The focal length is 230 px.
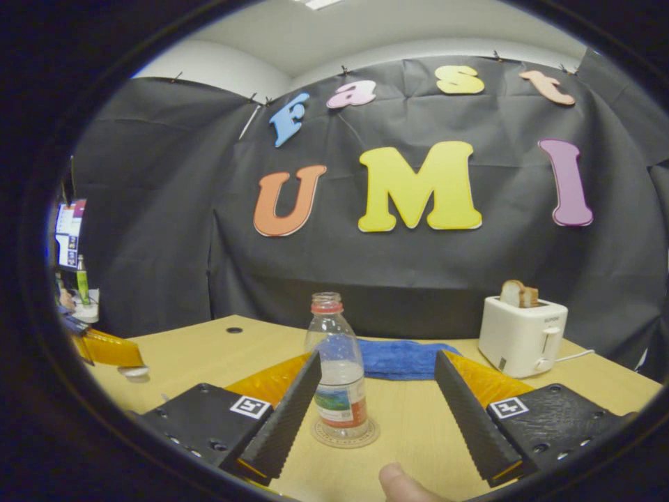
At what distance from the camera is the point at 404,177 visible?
0.629 metres

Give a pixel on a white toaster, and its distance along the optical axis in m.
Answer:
(521,334), 0.260 m

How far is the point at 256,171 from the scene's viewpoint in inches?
41.86

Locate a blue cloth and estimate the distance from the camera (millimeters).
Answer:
(400,358), 407 millimeters

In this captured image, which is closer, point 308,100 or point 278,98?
point 308,100

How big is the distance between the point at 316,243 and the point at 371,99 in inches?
29.40

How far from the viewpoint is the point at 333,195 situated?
2.506 feet

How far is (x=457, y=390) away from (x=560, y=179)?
67.4 cm

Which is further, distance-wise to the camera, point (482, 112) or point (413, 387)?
point (482, 112)

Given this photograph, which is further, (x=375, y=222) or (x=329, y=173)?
(x=329, y=173)

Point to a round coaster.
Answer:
(345, 436)

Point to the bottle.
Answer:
(339,370)

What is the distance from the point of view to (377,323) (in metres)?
0.639

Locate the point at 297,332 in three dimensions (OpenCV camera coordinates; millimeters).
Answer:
(-125, 286, 662)

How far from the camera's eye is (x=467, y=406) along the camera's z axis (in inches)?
2.44

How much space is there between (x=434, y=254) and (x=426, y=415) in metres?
0.454

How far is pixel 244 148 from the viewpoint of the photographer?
121.4cm

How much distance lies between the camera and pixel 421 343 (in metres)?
0.554

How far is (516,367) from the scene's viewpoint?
0.828 feet

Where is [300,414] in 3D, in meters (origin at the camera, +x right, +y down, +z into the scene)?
(-0.024, 0.094, 0.086)

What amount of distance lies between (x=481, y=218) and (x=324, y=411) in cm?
59.4
